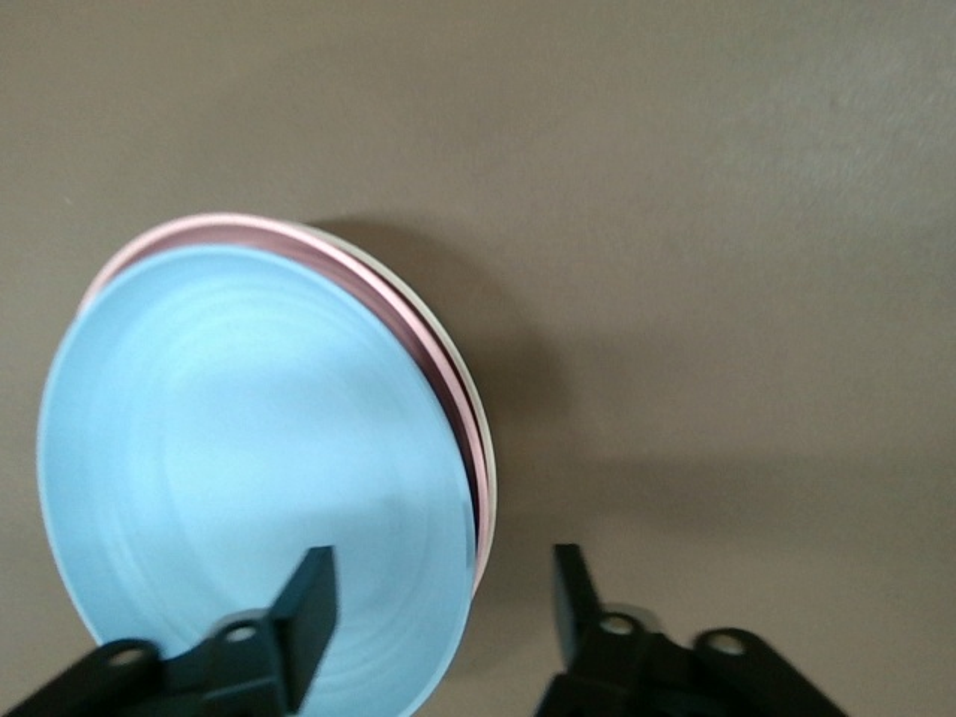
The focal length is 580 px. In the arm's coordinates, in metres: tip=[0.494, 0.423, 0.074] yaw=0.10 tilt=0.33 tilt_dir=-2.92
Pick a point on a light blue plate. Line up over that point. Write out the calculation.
Light blue plate: at (236, 418)
Where the gripper would land: (479, 525)
Gap right in the picture: about -0.105 m
Gap up in the picture: about 0.027 m
Picture right, in the arm's axes = (cos(yaw), sin(yaw)) = (cos(0.10), sin(0.10)) = (0.995, 0.100)
Picture up, in the arm's axes = (-sin(yaw), cos(yaw)) = (-0.100, 0.995)
Move = gap right * picture right + gap up * picture up = -0.105 * (0.995, 0.100) + 0.027 * (-0.100, 0.995) = (-0.107, 0.016) m
Target = tip + move = (0.494, 0.423) + (-0.107, 0.016) = (0.387, 0.439) m
Length of the move = sqrt((-0.107)^2 + 0.016^2) = 0.108 m
Lined up before the move (within 0.02 m)? 0.108 >= 0.02, so no
